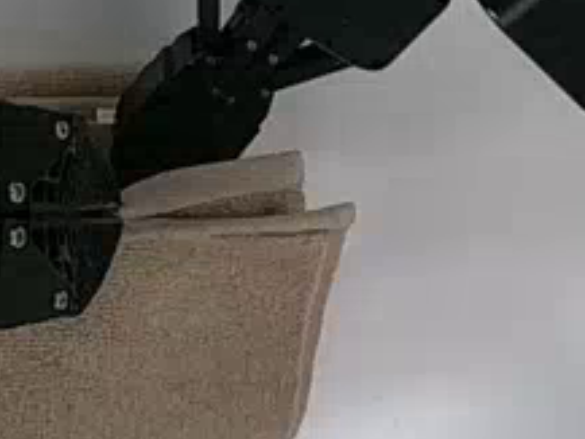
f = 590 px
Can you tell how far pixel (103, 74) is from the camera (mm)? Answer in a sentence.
Looking through the camera, pixel (103, 74) is about 293 millimeters away.
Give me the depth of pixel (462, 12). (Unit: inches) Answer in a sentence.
Pixel (462, 12) appears at a camera distance of 15.0 inches.
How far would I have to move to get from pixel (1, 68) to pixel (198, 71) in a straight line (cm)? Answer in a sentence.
The vector from pixel (1, 68) to pixel (198, 71) has a length of 10.5 centimeters.
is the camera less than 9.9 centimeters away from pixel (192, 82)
No
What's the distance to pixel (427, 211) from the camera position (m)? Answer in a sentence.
Pixel (427, 211) lies at roughly 0.390 meters from the camera.
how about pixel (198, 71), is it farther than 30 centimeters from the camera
No
